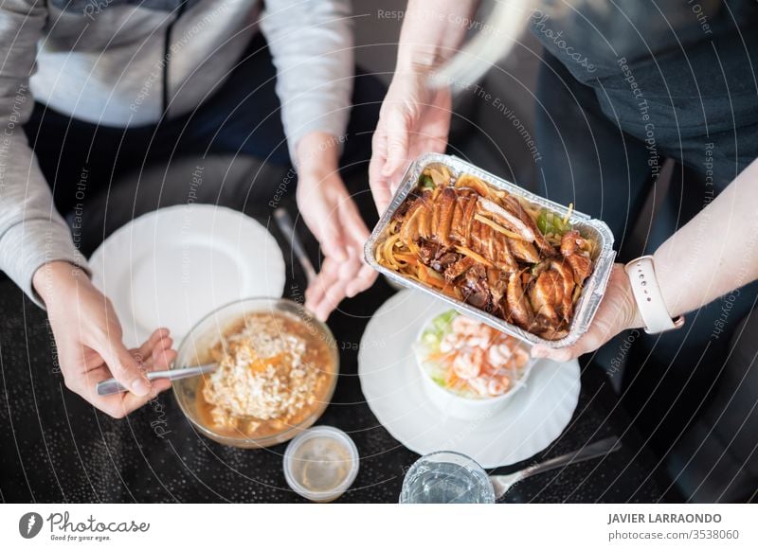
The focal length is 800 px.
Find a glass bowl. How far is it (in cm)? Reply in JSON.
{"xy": [202, 355], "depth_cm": 88.5}
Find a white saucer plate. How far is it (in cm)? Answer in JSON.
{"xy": [430, 419], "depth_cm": 90.9}
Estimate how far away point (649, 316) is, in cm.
87.7
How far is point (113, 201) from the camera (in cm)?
92.9
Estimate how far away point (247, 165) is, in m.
0.955
